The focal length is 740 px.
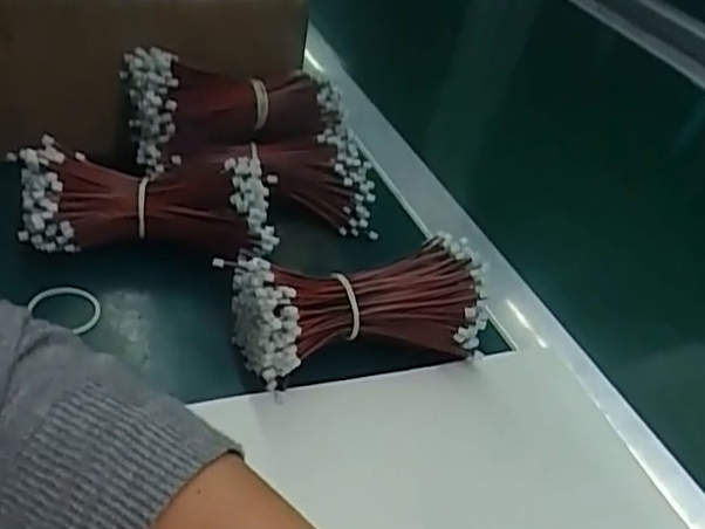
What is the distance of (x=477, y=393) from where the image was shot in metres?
0.38

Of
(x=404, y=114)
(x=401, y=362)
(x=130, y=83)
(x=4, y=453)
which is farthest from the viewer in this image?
(x=404, y=114)

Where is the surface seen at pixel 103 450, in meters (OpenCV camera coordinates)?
(-0.077, 0.057, 0.229)

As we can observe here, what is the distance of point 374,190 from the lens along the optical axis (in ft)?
1.48

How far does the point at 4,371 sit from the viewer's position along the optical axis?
23.1cm

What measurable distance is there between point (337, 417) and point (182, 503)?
0.15m

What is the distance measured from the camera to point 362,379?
36.6cm

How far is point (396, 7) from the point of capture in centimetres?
62.3

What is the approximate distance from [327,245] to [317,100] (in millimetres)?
88

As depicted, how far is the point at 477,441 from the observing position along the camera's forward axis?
1.239 feet

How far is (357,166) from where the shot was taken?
0.45m

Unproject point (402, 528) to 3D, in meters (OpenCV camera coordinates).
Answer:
(0.025, 0.134, 0.377)

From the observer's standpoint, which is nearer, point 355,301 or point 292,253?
point 355,301

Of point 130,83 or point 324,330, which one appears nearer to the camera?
point 324,330

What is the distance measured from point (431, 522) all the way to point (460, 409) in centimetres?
6.0

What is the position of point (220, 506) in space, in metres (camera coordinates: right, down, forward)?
(-0.040, 0.073, 0.225)

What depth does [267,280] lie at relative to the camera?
0.34 meters

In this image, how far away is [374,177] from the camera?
454 millimetres

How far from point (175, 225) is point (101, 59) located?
14.0 centimetres

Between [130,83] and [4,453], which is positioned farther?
[130,83]

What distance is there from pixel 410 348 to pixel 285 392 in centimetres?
6.8

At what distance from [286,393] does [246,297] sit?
1.92 inches

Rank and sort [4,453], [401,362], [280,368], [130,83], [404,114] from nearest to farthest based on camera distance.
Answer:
[4,453], [280,368], [401,362], [130,83], [404,114]
